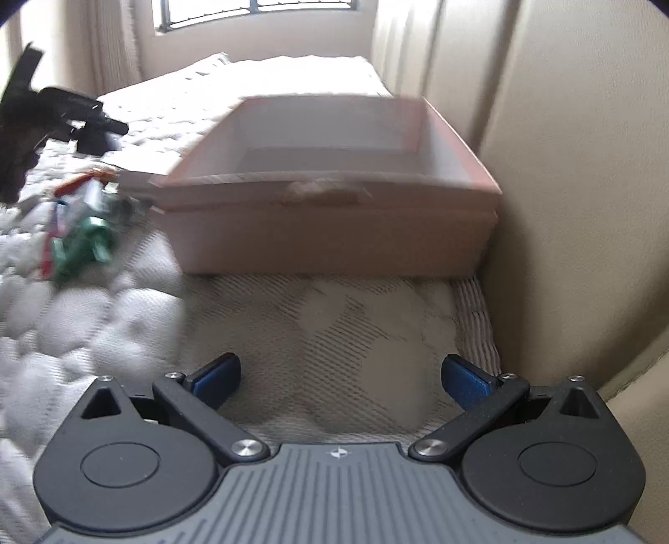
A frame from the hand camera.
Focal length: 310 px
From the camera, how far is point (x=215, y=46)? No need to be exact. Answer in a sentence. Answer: From where the picture was taken, point (x=215, y=46) is about 153cm away.
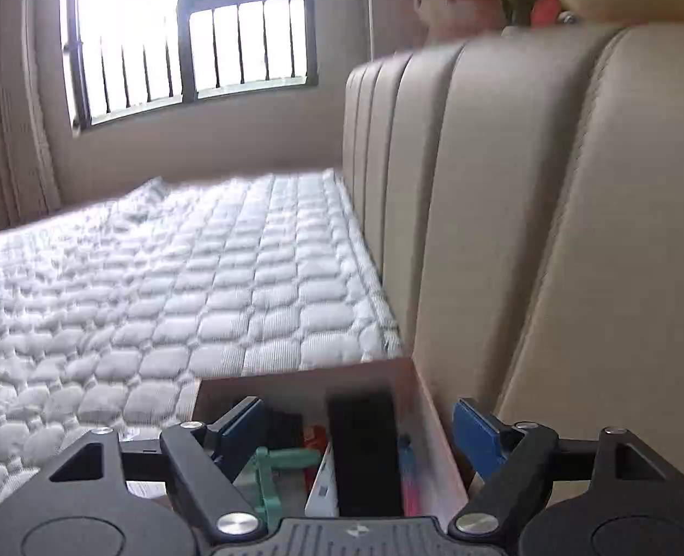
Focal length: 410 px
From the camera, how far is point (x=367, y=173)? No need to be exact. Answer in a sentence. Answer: From where the picture was taken, point (x=367, y=173) is about 71cm away.
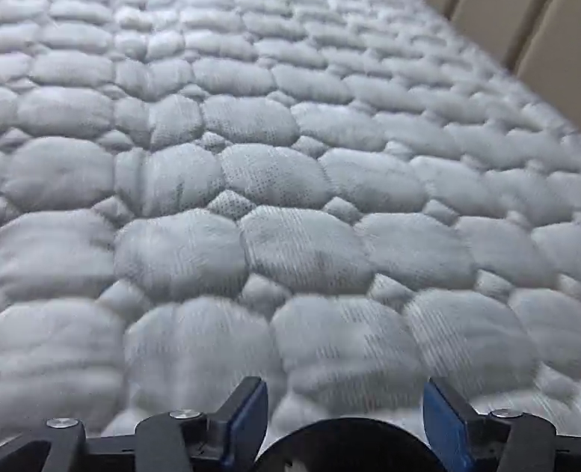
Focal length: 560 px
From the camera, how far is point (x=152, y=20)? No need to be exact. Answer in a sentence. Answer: From where the picture was taken, point (x=152, y=20) is about 54cm away.
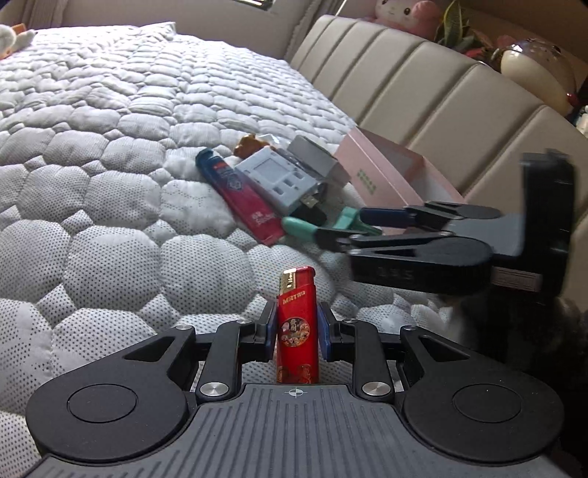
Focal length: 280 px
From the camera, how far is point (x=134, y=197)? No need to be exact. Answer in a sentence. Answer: From where the picture was taken, point (x=134, y=197) is about 20cm away.
